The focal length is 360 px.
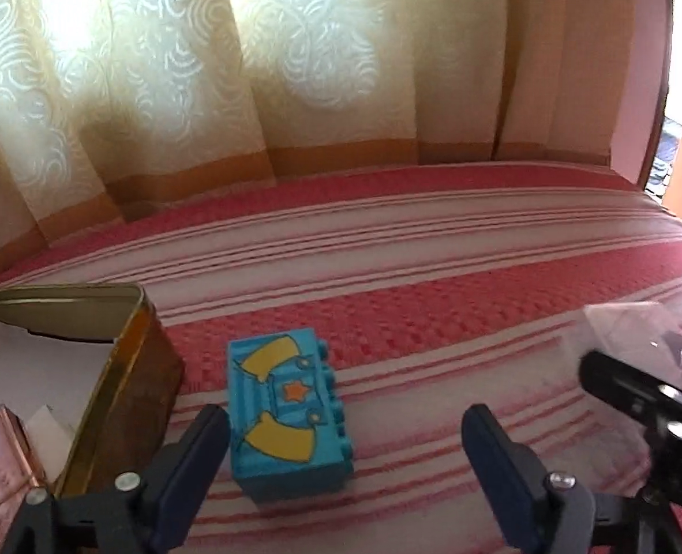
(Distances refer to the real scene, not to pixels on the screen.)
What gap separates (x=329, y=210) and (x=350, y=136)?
0.092 meters

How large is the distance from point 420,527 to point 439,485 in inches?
0.77

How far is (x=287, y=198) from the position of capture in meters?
0.315

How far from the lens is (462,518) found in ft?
0.354

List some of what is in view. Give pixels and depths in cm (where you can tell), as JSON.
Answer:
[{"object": "gold tin", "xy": [129, 393], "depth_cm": 11.7}, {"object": "blue toy brick", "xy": [288, 416], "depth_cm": 11.7}, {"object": "clear box", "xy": [637, 336]}]

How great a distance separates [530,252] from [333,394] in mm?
197

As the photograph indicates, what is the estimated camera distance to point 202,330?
0.192 meters

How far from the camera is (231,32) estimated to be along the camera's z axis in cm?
22.7

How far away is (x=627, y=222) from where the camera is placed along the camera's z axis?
29.4cm

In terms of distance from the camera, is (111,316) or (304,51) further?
(304,51)

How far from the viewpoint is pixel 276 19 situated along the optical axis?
0.242 metres

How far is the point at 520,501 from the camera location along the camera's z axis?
60 mm

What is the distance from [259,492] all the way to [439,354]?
111 mm

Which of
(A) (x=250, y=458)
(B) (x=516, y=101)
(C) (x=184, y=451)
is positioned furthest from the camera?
(B) (x=516, y=101)

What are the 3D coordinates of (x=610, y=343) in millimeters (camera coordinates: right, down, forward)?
(115, 25, 117)

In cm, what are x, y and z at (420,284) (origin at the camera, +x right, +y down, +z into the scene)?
(4.9, 0.4, 21.6)

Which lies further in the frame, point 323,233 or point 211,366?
point 323,233

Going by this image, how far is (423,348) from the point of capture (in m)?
0.177
